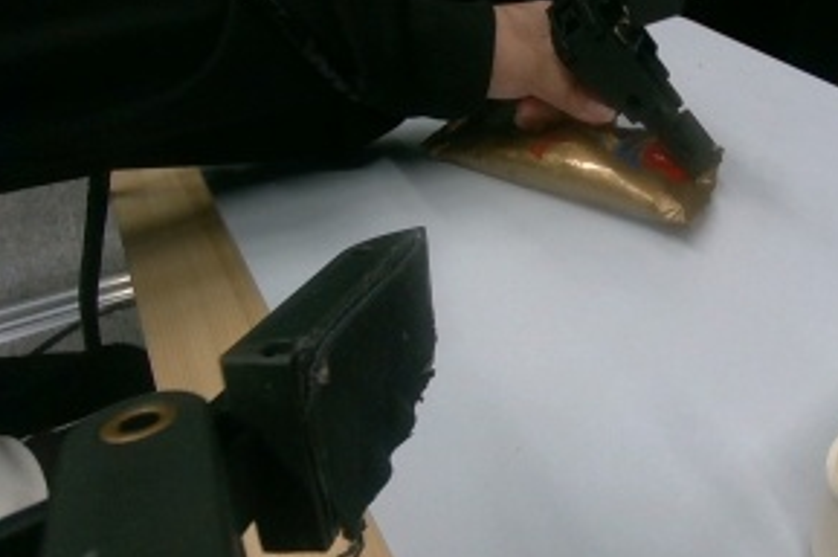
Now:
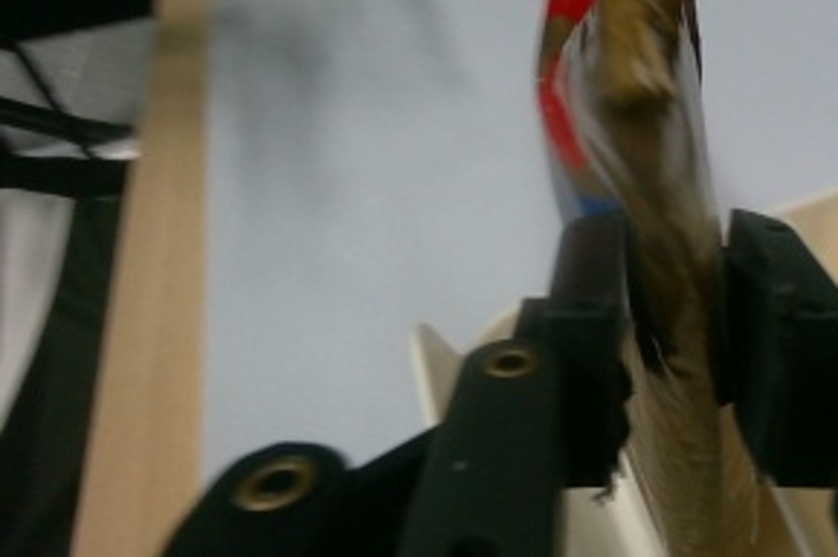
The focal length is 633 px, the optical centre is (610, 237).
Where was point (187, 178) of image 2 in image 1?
hidden
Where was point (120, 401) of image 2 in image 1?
out of view
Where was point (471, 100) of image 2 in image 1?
[567, 264]
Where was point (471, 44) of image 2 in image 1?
[536, 213]
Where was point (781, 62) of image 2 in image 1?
[820, 214]
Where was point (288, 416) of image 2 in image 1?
out of view
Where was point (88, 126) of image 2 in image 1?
out of view
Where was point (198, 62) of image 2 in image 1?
[201, 247]
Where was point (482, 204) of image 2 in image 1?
[639, 362]
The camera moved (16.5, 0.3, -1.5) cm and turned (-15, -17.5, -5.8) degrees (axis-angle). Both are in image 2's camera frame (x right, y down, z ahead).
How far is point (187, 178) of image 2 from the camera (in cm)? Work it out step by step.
In image 1: hidden, so can't triangulate
Estimated depth: about 35.9 cm
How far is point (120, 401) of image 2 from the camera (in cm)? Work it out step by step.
In image 1: out of view, so can't triangulate
Estimated depth: about 27.3 cm
